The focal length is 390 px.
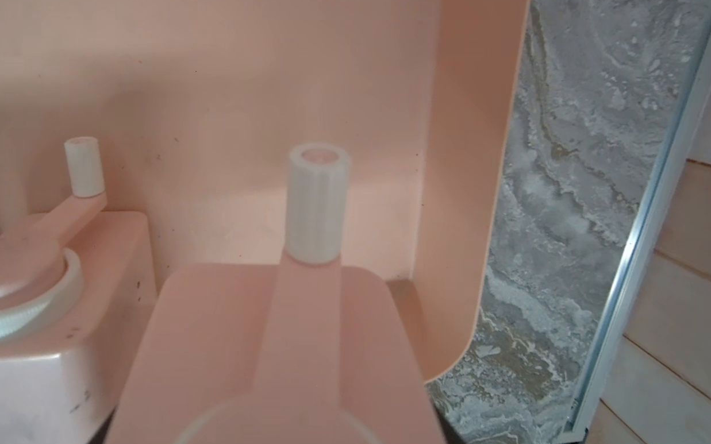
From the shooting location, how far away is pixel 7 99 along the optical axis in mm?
124

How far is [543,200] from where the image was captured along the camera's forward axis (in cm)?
22.7

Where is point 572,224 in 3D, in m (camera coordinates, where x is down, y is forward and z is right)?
(-0.001, 0.240, 0.114)

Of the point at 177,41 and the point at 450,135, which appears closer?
the point at 177,41

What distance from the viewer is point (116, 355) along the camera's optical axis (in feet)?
0.373

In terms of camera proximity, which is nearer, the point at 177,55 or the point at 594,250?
the point at 177,55

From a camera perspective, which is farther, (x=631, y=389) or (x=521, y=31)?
(x=631, y=389)

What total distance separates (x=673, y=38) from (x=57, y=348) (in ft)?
0.916

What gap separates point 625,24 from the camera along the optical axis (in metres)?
0.199

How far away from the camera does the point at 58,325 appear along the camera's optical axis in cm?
9.8

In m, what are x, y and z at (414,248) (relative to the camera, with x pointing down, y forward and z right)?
(0.012, 0.212, 0.028)

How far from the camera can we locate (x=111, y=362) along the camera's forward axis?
11.0cm

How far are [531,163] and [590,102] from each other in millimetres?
37

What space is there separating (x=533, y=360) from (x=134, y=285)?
243 millimetres

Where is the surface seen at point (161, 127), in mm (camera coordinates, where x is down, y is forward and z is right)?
(-37, 147, -82)

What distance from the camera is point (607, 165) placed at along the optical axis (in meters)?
0.230

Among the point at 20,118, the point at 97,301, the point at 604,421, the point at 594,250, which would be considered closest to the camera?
the point at 97,301

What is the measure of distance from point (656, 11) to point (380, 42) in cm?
13.3

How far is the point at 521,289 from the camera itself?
0.821ft

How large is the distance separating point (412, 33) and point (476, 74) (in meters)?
0.033

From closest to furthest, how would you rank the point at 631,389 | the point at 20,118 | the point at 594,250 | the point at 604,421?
the point at 20,118
the point at 594,250
the point at 631,389
the point at 604,421

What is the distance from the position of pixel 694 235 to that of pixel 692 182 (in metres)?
0.034

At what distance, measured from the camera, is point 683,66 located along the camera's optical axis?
8.56 inches
